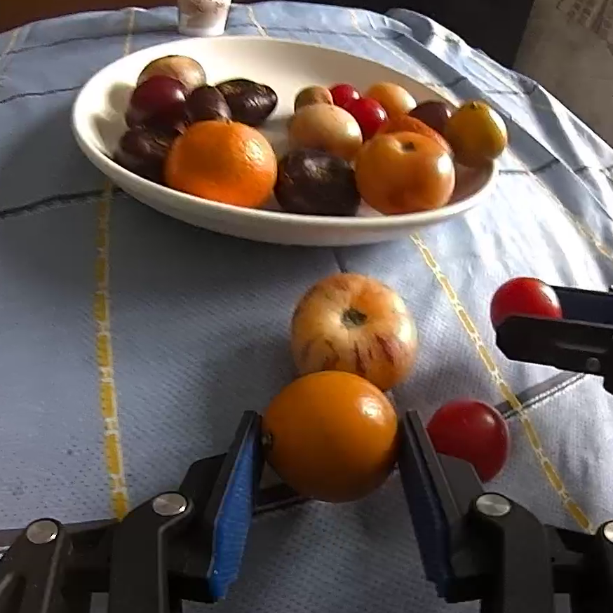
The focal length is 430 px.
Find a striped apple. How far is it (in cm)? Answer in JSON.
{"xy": [354, 329], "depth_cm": 14.0}
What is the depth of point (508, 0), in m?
1.153
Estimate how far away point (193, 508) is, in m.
0.077
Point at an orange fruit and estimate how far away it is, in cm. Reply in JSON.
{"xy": [331, 435], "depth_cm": 10.4}
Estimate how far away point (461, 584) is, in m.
0.064
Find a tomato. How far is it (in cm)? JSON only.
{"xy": [524, 298], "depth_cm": 15.6}
